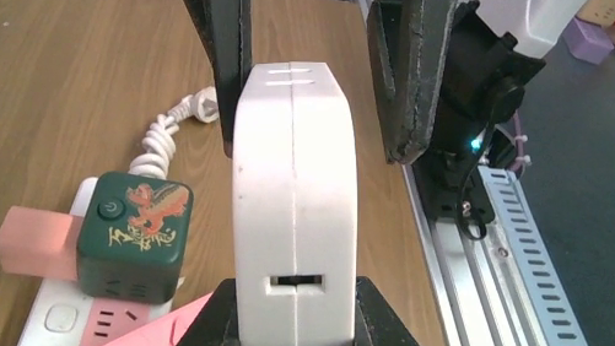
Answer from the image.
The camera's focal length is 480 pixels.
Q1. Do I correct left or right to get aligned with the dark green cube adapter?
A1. left

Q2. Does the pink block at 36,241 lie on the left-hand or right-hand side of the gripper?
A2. left

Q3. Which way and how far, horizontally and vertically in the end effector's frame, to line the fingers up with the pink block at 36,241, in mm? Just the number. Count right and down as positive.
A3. (-143, 92)

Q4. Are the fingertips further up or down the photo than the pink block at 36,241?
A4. down

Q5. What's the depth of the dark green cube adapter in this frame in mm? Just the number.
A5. 264

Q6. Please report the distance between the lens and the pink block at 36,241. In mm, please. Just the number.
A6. 262

